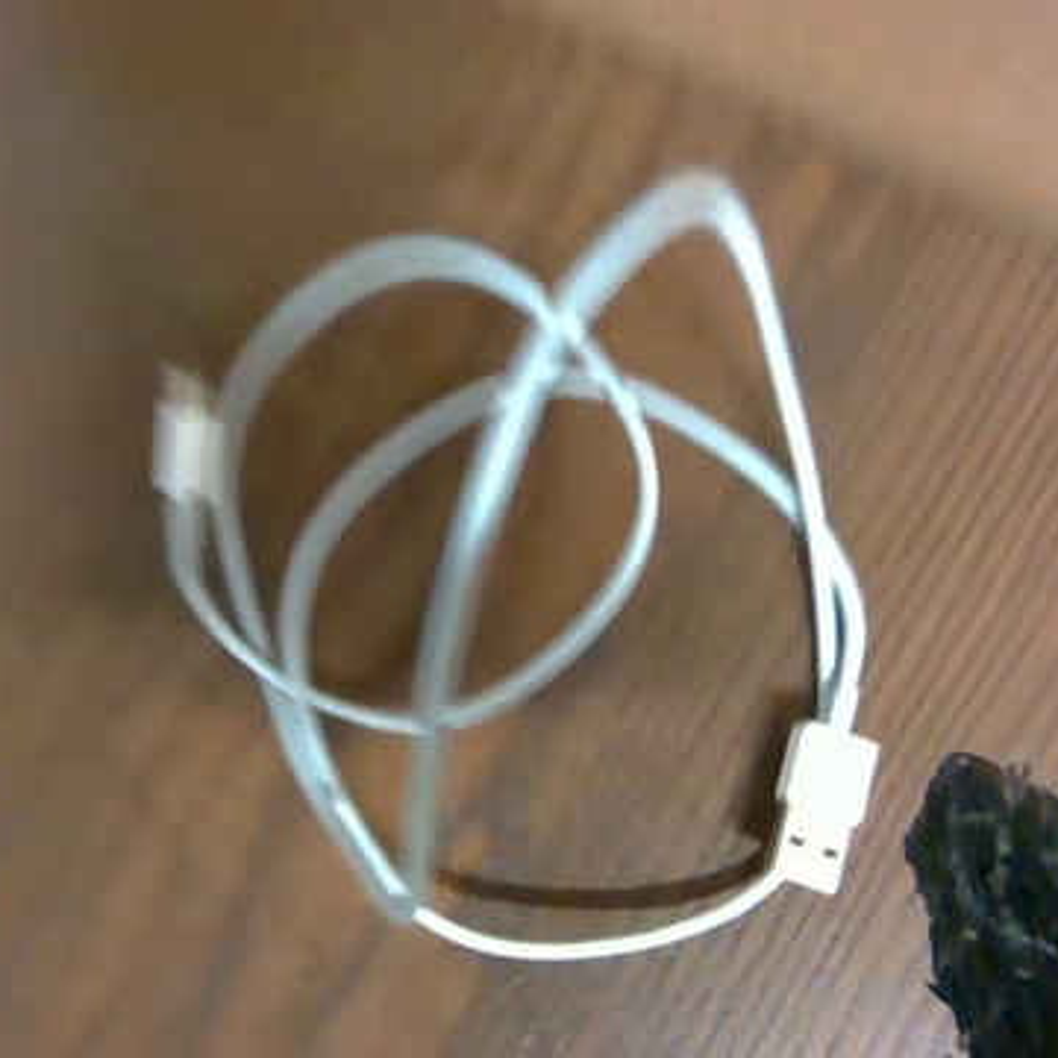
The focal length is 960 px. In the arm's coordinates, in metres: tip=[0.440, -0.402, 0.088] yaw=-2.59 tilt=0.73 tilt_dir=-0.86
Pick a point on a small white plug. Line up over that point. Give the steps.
Small white plug: pixel (830, 762)
Where the gripper would land: (496, 843)
Gap right in the image ≈ 0.063 m
Gap up in the image ≈ 0.014 m
Image right, in the arm's axes = (cos(yaw), sin(yaw)) = (cos(-2.59), sin(-2.59)) = (-0.852, -0.524)
Image up, in the arm's axes = (-sin(yaw), cos(yaw)) = (0.524, -0.852)
Move = gap right * image right + gap up * image up = 0.063 * (-0.852, -0.524) + 0.014 * (0.524, -0.852) = (-0.046, -0.045) m
Target = tip + move = (0.440, -0.402) + (-0.046, -0.045) = (0.394, -0.447) m
Distance to move = sqrt((-0.046)^2 + (-0.045)^2) = 0.064 m
Lined up before moving (within 0.02 m)? 0.064 >= 0.02, so no
